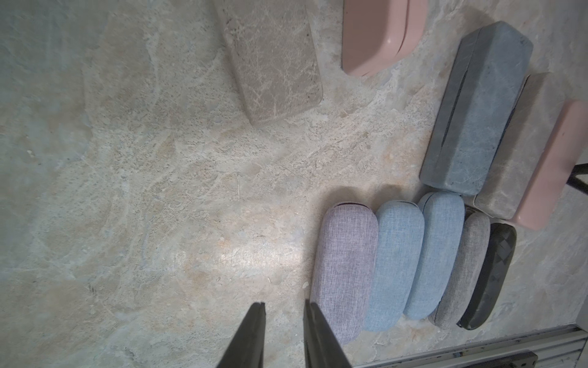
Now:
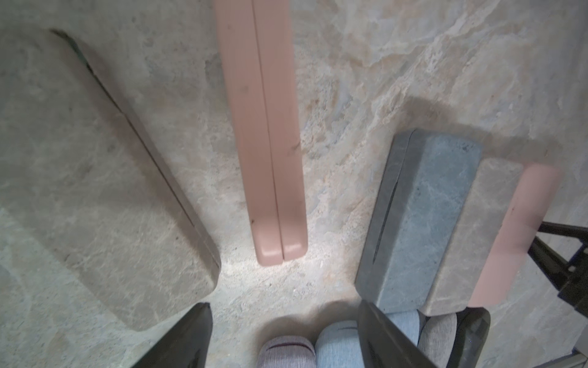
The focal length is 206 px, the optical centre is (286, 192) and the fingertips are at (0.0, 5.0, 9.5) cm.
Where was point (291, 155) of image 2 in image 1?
out of view
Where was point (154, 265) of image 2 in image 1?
[286, 55]
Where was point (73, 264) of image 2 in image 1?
[231, 29]
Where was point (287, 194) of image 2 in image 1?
out of view
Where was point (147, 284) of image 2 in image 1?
[276, 72]
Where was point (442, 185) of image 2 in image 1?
[504, 71]
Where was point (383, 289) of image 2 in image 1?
[454, 160]
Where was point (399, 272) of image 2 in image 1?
[467, 147]
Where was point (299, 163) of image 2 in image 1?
out of view
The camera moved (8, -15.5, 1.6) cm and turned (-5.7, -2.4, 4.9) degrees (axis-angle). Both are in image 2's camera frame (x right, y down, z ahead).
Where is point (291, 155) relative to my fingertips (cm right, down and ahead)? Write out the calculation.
Same point in image 1: out of view, so can't triangulate
Depth by eye ≈ 9.5 cm
Right of the camera = (x - centre x) × depth / focal length = (291 - 286) × 9.5 / 206 = 0.2 cm
Down from the camera = (y - centre y) × depth / focal length = (155 - 192) × 9.5 / 206 = -1.7 cm
Offset = (right, down, depth) - fingertips = (0.2, -1.7, 9.5) - (0.0, 5.0, 9.5) = (0.2, -6.7, 0.0) cm
If I closed now, would that point be between the fingertips? no
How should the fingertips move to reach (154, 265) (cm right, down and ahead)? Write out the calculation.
Same point in image 1: (286, 55)
Lens distortion: small
Without the rotation = (286, 55) rotated by (5.7, 2.4, -4.9) degrees = (281, 23)
Disparity in y = 23 - 265 = -242 px
Pixels from centre = 23 - 192 = -169 px
Depth = (focal length × move down - pixels from centre × move ahead) / disparity = (206 × (-15.5) - (-169) × 1.6) / (-242) = (-3193 - (-270.4)) / (-242) = -2922.6 / (-242) = 12.1 cm
Right of the camera ≈ -7.7 cm
Down from the camera ≈ 4.0 cm
Offset = (right, down, depth) - fingertips = (-7.7, 4.0, 12.1) - (0.0, 5.0, 9.5) = (-7.7, -1.0, 2.6) cm
If I closed now, would that point be between the fingertips? no
